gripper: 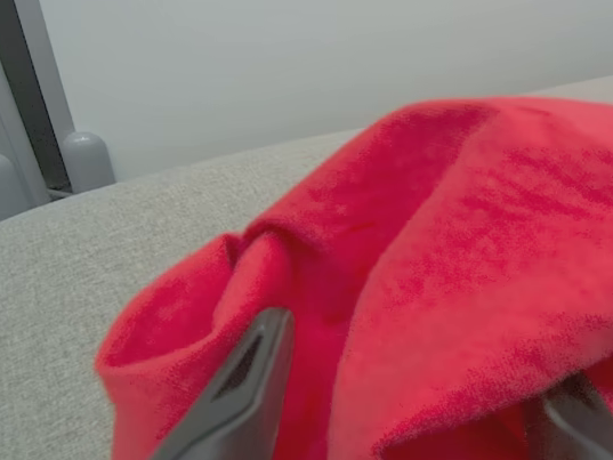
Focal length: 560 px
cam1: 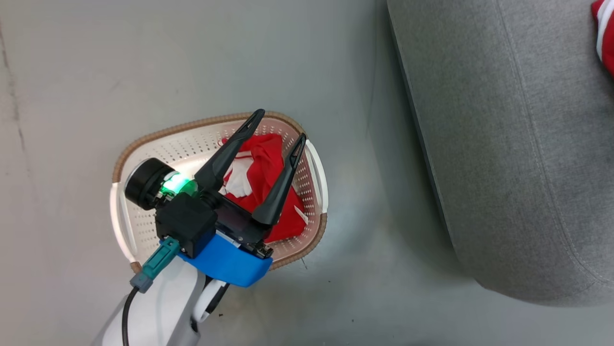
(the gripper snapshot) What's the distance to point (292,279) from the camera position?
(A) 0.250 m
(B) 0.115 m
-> B
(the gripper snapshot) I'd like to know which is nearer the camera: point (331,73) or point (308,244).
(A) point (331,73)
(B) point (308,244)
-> B
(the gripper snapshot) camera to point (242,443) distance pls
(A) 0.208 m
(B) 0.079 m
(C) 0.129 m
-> B
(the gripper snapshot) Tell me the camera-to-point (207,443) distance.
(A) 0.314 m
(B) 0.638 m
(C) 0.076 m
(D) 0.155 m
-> C
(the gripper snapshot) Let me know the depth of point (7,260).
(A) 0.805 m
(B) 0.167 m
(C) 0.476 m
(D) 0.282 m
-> D
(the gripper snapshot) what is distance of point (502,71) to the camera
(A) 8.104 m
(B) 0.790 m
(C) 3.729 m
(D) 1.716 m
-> B
